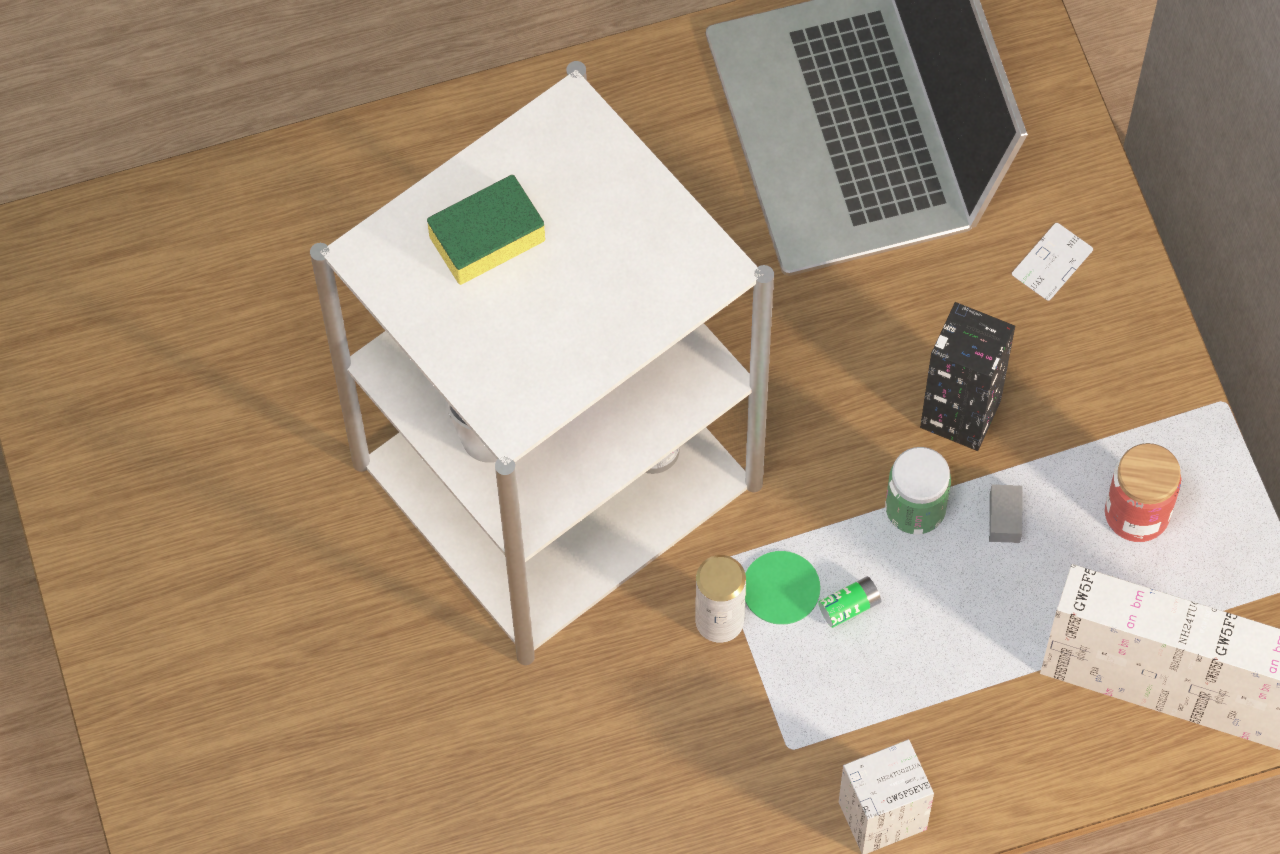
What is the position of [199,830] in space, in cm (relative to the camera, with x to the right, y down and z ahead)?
(-47.1, 43.2, 399.6)

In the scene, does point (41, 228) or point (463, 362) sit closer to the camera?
point (463, 362)

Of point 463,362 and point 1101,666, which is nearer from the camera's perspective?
point 463,362

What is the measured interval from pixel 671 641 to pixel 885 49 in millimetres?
772

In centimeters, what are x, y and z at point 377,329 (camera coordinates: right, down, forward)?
(-29.7, -11.0, 423.2)

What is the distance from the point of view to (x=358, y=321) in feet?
13.898

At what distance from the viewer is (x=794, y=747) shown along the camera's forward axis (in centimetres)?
402.7

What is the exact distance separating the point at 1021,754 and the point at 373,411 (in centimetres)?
81.8

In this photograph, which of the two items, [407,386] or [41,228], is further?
[41,228]

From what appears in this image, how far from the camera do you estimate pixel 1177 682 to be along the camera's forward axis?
3.946 m

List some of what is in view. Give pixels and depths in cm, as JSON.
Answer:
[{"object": "box", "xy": [885, 797], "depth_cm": 387.2}, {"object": "card", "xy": [1052, 261], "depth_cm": 425.8}]

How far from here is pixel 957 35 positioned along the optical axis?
4210 millimetres

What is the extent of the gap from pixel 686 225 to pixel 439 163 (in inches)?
27.41

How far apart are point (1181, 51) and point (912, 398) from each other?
30.88 inches

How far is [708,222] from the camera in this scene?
12.099 feet

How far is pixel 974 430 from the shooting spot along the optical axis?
411.9 centimetres

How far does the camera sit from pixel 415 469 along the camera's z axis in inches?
163.49

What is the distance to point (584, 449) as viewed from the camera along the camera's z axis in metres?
3.876
